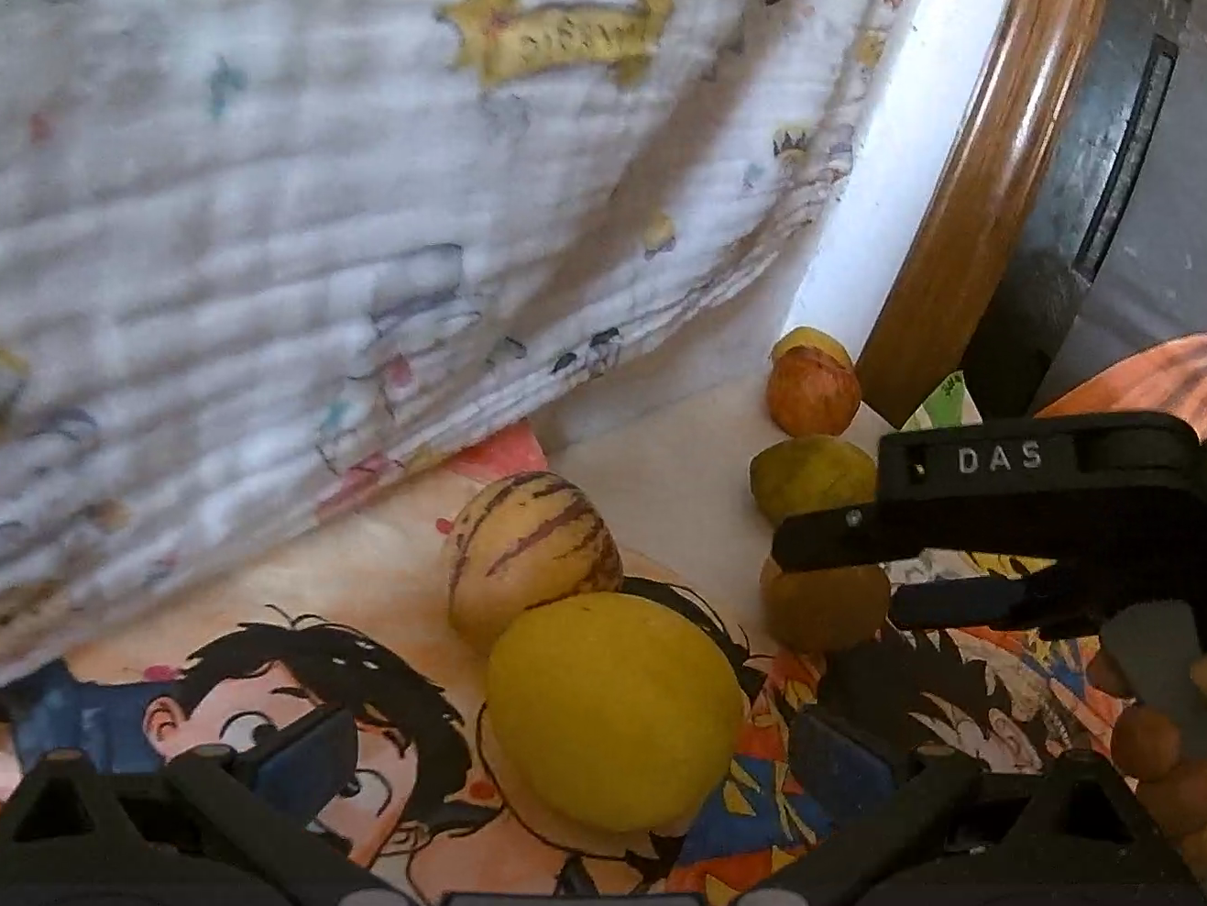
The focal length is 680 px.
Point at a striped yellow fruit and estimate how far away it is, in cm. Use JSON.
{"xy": [529, 543], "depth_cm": 17.1}
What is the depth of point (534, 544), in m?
0.171
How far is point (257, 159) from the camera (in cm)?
8.6
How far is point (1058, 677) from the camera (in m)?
0.274
